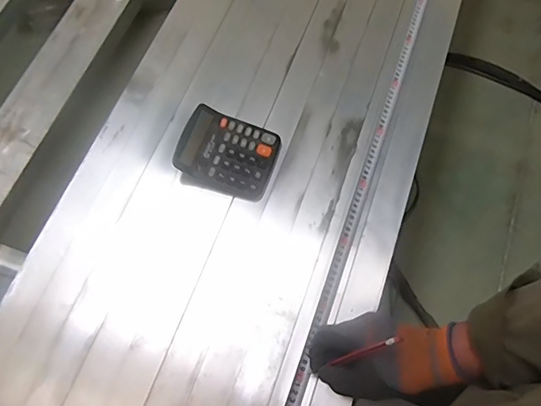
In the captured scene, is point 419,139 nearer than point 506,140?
Yes

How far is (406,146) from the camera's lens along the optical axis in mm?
723

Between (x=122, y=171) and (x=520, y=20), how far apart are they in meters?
1.714

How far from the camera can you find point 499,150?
1.550m

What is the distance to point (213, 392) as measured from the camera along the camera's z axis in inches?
23.04

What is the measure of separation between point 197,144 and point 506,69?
4.786 feet

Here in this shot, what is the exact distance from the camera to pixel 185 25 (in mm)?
784

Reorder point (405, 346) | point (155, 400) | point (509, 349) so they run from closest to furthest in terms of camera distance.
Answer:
point (509, 349), point (405, 346), point (155, 400)

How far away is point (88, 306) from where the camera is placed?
62.5 centimetres

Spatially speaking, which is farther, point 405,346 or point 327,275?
point 327,275

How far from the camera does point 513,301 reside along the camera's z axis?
0.447m

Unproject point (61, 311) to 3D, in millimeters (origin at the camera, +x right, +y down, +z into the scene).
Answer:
(-294, 153, 624)

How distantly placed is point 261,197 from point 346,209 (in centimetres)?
13.0

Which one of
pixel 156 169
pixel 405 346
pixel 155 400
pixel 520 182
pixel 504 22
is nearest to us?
pixel 405 346

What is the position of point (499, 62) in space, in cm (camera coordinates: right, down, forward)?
(86.2, -53.1, 166.7)

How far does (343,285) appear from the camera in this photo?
0.635 metres

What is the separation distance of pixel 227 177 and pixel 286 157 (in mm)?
100

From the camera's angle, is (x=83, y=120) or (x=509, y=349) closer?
(x=509, y=349)

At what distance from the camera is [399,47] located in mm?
793

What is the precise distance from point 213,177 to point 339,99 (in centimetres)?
25.2

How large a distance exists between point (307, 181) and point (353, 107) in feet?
0.520

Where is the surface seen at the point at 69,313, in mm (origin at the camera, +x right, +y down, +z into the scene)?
(-284, 156, 624)

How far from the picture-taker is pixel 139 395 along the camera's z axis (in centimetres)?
58.2
